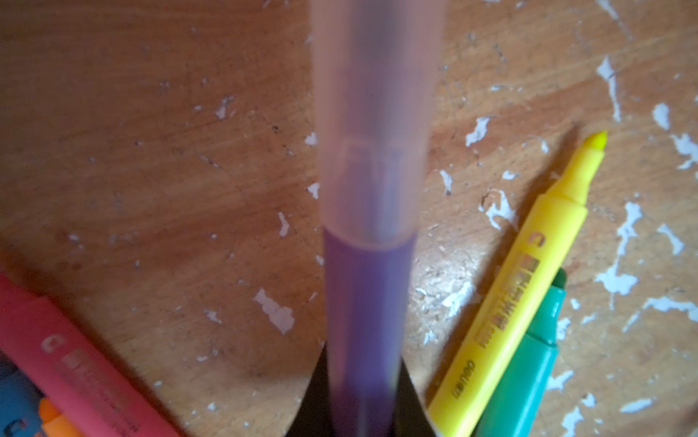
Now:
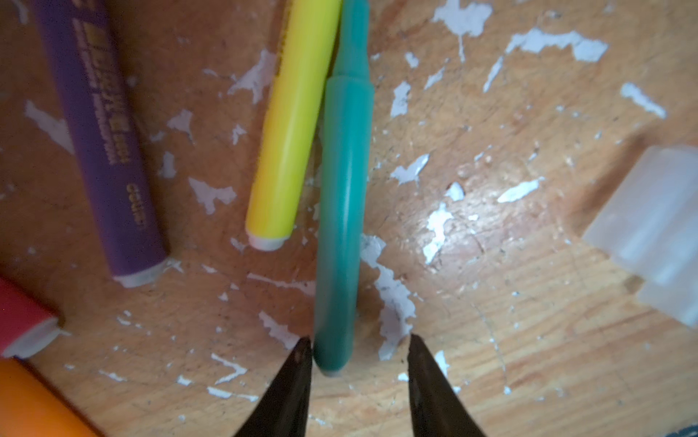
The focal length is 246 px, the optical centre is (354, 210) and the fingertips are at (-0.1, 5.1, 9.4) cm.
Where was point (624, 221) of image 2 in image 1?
out of view
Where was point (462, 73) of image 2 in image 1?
[609, 317]
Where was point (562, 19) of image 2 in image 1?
[684, 293]
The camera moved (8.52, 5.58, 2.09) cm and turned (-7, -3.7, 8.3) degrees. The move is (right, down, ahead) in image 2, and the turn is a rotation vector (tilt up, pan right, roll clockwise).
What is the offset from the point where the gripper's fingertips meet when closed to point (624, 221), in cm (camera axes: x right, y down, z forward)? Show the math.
In image 1: out of view, so can't triangulate
Depth ~ 8.4 cm
Right of the camera = (x - centre x) * depth / focal length = (624 - 354) * 8.4 / 246 = 9.2 cm
Down from the camera = (y - centre y) * depth / focal length = (221 - 210) * 8.4 / 246 = 0.4 cm
From the fingertips = (right, down, depth) - fingertips = (9.2, 0.4, 8.4) - (-0.1, 5.1, 9.4) = (9.3, -4.7, -1.0) cm
Between the fingers? no
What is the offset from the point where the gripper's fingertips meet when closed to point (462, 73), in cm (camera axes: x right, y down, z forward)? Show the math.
In image 1: (609, 317)
Lens distortion: small
Without the rotation = (609, 317) rotated by (7, 3.7, -8.3) degrees = (645, 250)
Disparity in x = 645 - 462 = 183 px
Pixels from centre = 645 - 354 = 291 px
Depth = (focal length * move right - pixels from centre * move ahead) / disparity = (246 * 8.52 - 291 * 2.09) / 183 = (2095.92 - 608.19) / 183 = 1487.73 / 183 = 8.1 cm
Right of the camera ~ 3.6 cm
Down from the camera ~ -4.2 cm
From the fingertips = (right, down, depth) - fingertips = (3.6, -4.2, 8.1) - (-0.1, 5.1, 9.4) = (3.7, -9.3, -1.3) cm
Between the fingers? no
